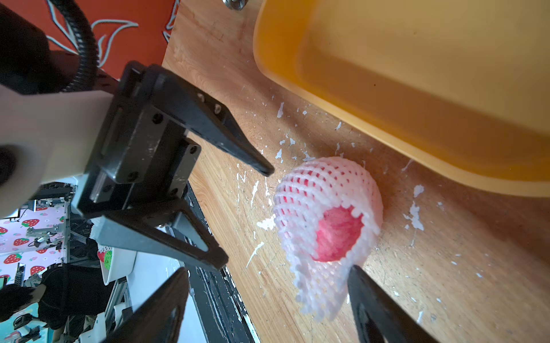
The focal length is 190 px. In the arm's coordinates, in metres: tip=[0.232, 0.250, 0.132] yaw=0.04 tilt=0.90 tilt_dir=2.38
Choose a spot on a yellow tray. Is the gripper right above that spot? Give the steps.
Yellow tray: pixel (432, 73)
Spot straight below the gripper: (352, 237)
Offset right in the picture ≈ 0.070 m
Offset up in the picture ≈ 0.126 m
Picture right, in the arm's axes = (cos(yaw), sin(yaw)) = (cos(0.04), sin(0.04)) = (0.999, 0.040)
Picture up, in the arm's axes = (-sin(yaw), cos(yaw)) = (-0.040, 0.999)
Move = offset right × picture right + offset up × picture up = 0.070 × (0.999, 0.040) + 0.126 × (-0.040, 0.999) = (0.065, 0.129) m
Target = tip + move = (0.232, 0.250) + (0.065, 0.129) = (0.297, 0.379) m
Length of the move = √(0.065² + 0.129²) = 0.144 m
Lined up (within 0.02 m)? 0.144 ≥ 0.02, so no
